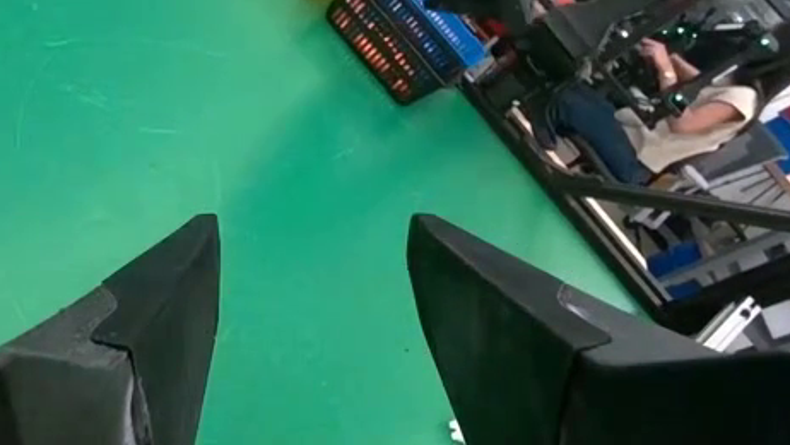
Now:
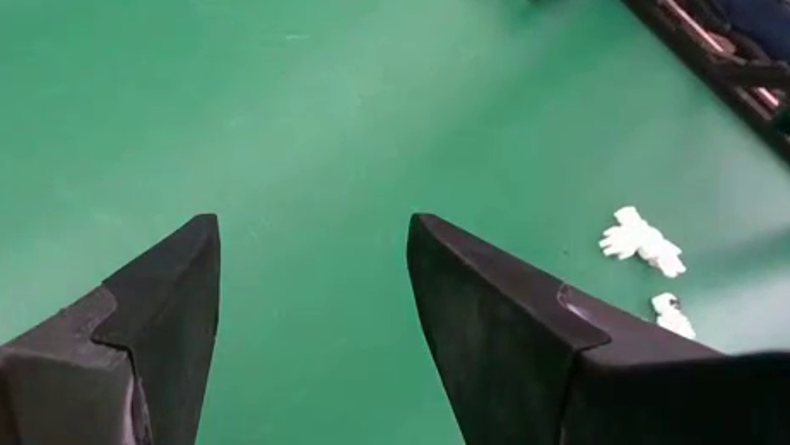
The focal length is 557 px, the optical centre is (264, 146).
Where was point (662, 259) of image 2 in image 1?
hidden
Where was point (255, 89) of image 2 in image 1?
[123, 179]
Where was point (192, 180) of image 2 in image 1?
[43, 271]
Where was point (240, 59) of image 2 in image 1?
[111, 147]
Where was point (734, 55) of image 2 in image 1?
[567, 167]
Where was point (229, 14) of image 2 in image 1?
[106, 103]
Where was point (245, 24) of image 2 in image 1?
[120, 114]
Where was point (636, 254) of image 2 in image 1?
hidden
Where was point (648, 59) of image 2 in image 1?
[498, 165]
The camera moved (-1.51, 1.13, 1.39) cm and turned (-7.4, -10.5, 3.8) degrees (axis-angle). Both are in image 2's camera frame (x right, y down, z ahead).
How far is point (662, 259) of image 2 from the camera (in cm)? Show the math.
In image 1: hidden, so can't triangulate
Depth by eye ≈ 37.6 cm
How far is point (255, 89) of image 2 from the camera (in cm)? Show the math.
In image 1: (123, 179)
Lens distortion: small
Corrected for the turn = (123, 179) rotated by (7.4, 10.5, -3.8) degrees = (228, 113)
Disparity in x = 228 - 255 = -27 px
Pixels from centre = 228 - 264 = -36 px
Depth = (focal length * move right - pixels from centre * move ahead) / disparity = (557 * (-1.51) - (-36) * 1.39) / (-27) = (-841.07 - (-50.04)) / (-27) = -791.03 / (-27) = 29.3 cm
